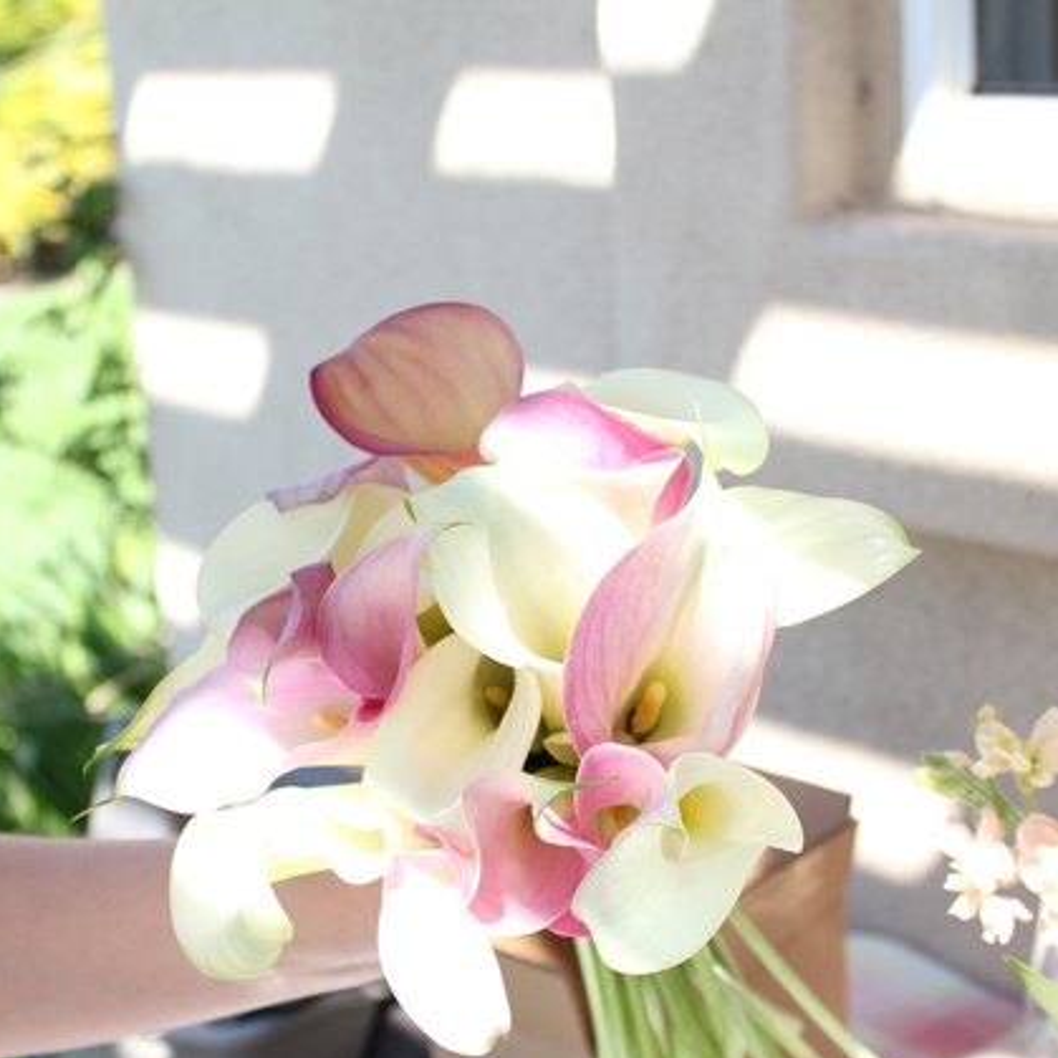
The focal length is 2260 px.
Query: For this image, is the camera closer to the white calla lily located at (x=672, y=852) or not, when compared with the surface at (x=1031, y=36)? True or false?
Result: True
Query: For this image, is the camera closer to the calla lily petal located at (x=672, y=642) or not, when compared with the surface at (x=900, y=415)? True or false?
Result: True
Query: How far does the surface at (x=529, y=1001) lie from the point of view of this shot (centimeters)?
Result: Depth: 131.6 cm.
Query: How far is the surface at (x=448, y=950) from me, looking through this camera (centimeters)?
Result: 89.7 cm.
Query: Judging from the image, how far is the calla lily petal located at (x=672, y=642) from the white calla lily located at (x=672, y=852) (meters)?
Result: roughly 0.088 m
